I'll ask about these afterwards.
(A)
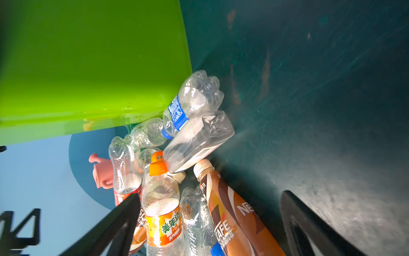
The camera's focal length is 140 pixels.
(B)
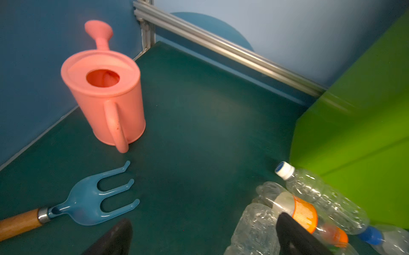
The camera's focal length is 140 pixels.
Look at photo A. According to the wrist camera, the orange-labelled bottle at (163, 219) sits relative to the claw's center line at 14 cm down.
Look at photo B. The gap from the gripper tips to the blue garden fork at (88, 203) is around 20 cm.
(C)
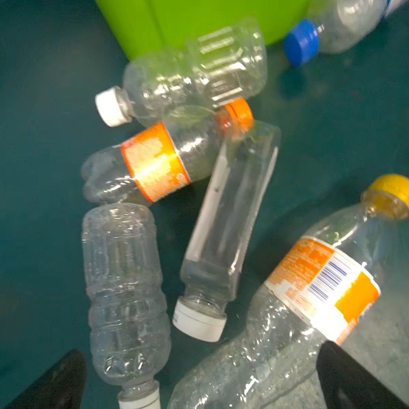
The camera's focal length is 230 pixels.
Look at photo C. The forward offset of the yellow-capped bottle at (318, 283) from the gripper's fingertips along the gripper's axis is 5 cm.
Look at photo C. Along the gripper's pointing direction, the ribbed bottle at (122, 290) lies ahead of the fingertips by 7 cm.
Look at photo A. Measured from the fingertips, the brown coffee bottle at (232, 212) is 10 cm away.
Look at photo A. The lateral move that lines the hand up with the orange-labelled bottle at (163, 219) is 6 cm to the left.
